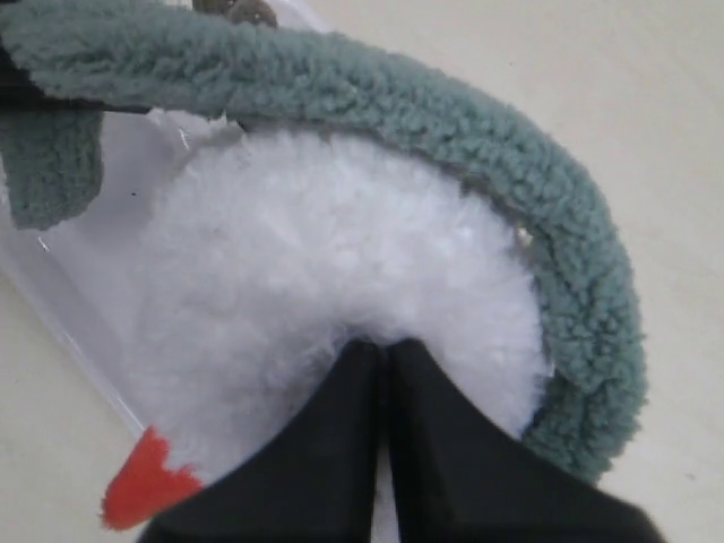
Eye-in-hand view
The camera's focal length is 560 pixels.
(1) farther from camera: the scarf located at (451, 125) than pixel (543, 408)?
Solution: No
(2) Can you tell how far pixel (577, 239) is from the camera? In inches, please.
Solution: 4.4 inches
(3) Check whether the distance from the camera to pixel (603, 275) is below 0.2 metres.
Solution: Yes
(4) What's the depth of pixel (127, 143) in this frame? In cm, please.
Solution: 27.7 centimetres
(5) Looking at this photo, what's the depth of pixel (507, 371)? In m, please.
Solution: 0.123 metres
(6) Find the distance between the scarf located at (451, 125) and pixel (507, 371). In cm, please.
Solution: 5.6 centimetres
